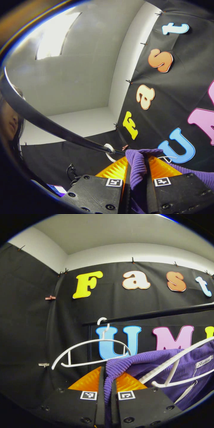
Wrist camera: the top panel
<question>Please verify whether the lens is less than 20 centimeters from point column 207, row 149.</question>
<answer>no</answer>
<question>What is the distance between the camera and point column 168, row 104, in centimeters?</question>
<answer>about 52.9 centimeters</answer>
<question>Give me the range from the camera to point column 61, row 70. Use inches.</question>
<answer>about 64.7 inches</answer>
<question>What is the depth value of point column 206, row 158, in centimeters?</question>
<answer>about 23.2 centimeters</answer>
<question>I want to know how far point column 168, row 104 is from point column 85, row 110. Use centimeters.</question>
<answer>about 231.3 centimeters</answer>
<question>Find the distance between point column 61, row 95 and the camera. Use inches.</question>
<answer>about 79.5 inches</answer>
